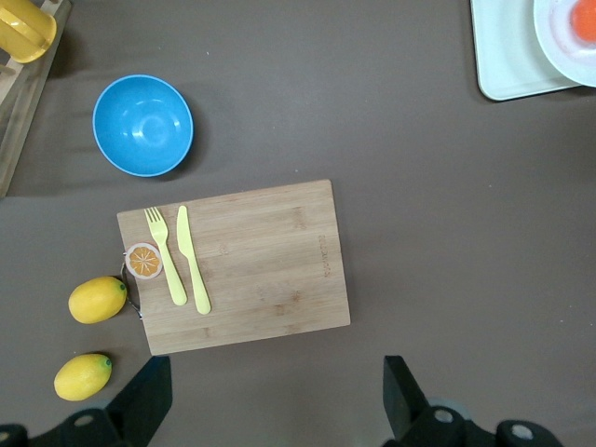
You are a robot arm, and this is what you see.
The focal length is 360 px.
Q1. sideways and vertical correction to aim the gripper at the pale yellow plastic knife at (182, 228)? Report lengths in mm. Answer in a sentence.
A1. Shift 170 millimetres left and 27 millimetres up.

Q2. How far the fingers are from the cutting board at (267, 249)? Report lengths in mm. Answer in a sentence.
A2. The fingertips are 399 millimetres from the cutting board.

Q3. Give the along-axis distance from the fingertip plane to the pale yellow plastic knife. Report lengths in mm. Tell me briefly.
A3. 388 millimetres.

